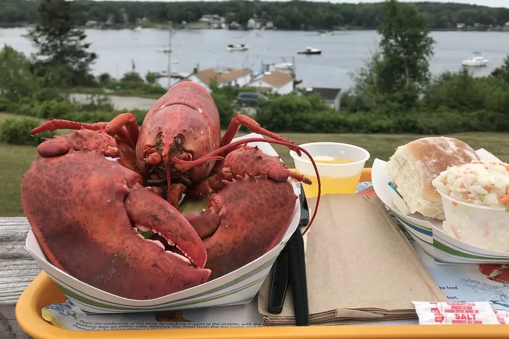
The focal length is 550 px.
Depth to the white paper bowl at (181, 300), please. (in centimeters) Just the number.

35.2

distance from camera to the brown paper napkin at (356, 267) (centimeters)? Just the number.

44.9

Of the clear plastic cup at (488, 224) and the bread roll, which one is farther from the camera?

bread roll

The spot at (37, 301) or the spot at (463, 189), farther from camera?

spot at (463, 189)

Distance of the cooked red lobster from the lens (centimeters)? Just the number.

37.7

